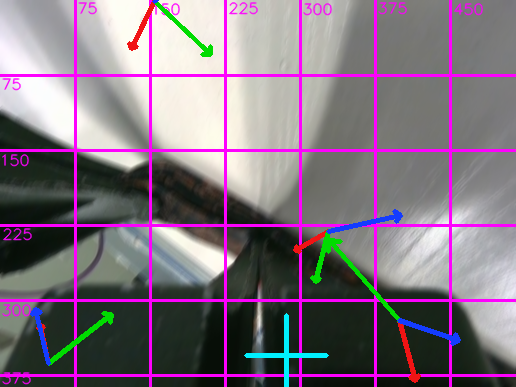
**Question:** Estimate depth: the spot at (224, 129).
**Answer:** The depth is 0.120 m.

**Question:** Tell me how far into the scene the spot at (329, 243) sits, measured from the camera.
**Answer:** Around 0.128 m.

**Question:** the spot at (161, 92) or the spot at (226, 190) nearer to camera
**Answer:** That's the spot at (161, 92).

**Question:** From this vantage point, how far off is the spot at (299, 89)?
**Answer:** Depth: 0.083 m.

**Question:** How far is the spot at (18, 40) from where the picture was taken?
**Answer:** The camera is 0.196 m from the spot at (18, 40).

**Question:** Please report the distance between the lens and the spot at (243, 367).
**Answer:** Approximately 0.061 m.

